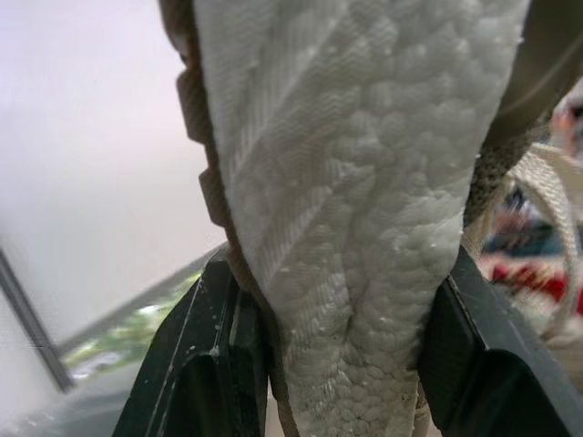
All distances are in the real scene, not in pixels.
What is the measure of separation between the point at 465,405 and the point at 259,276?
0.138 ft

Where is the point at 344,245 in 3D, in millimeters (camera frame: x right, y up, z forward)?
(9, -5, 62)

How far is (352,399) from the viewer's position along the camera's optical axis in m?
0.07

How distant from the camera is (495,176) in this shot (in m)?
0.07

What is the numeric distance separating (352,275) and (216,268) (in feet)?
0.09

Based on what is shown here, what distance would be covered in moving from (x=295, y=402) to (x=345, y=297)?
2.8 cm

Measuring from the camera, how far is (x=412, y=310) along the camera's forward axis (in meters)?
0.07

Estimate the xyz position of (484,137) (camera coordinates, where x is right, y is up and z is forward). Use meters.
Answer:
(0.031, 0.013, 0.058)

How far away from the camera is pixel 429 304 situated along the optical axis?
0.07 metres

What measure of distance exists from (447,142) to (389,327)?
0.111ft

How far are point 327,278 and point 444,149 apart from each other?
0.03 metres

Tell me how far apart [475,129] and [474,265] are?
2.7 centimetres

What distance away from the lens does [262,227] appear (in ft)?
0.20

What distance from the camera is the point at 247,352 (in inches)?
2.30

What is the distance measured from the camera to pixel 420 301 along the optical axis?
0.210 feet

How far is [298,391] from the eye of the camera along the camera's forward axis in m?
0.07

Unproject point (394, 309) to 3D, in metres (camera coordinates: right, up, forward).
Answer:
(0.018, -0.016, 0.064)

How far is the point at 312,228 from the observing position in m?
0.06
